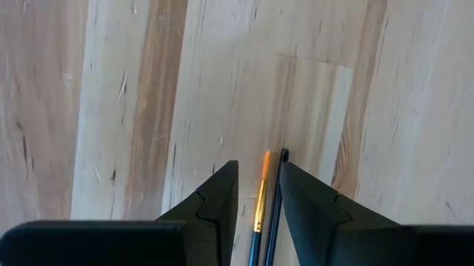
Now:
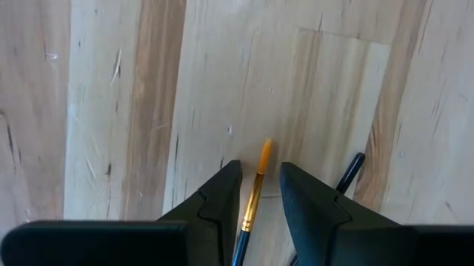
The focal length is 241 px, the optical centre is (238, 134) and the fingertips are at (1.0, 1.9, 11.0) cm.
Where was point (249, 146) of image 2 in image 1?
[237, 153]
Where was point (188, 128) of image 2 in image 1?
[184, 138]
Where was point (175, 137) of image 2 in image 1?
[173, 146]
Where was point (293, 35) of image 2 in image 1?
[273, 60]
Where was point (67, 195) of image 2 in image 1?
[74, 198]
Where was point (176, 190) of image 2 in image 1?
[173, 193]
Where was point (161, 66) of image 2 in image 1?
[161, 85]
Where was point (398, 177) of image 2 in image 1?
[365, 179]
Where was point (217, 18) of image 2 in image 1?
[209, 45]
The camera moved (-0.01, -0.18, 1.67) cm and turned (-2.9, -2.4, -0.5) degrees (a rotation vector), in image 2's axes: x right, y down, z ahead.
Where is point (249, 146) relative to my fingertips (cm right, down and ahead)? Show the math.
In image 1: (237, 153)
Lens distortion: small
Without the rotation = (237, 153) rotated by (2.9, 2.4, 0.5) degrees = (247, 141)
Parallax in y = 141 − 146 = -5 px, too small to triangulate
Estimated depth ≈ 10.5 cm
Right of the camera = (x − centre x) × depth ÷ focal length = (249 − 238) × 10.5 ÷ 241 = 0.5 cm
Down from the camera = (y − centre y) × depth ÷ focal length = (146 − 134) × 10.5 ÷ 241 = 0.5 cm
From the fingertips = (right, down, depth) − fingertips = (0.5, 0.5, 10.5) − (1.0, 1.9, 11.0) = (-0.5, -1.4, -0.5) cm
Between the fingers? maybe
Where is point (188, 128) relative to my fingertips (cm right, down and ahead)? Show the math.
In image 1: (184, 138)
Lens distortion: small
Without the rotation = (184, 138) rotated by (2.9, 2.4, 0.5) degrees = (195, 125)
Parallax in x = 195 − 188 = 7 px, too small to triangulate
Estimated depth ≈ 10.3 cm
Right of the camera = (x − centre x) × depth ÷ focal length = (188 − 238) × 10.3 ÷ 241 = -2.1 cm
Down from the camera = (y − centre y) × depth ÷ focal length = (128 − 134) × 10.3 ÷ 241 = -0.3 cm
From the fingertips = (right, down, depth) − fingertips = (-2.1, -0.3, 10.3) − (1.0, 1.9, 11.0) = (-3.1, -2.2, -0.7) cm
Between the fingers? no
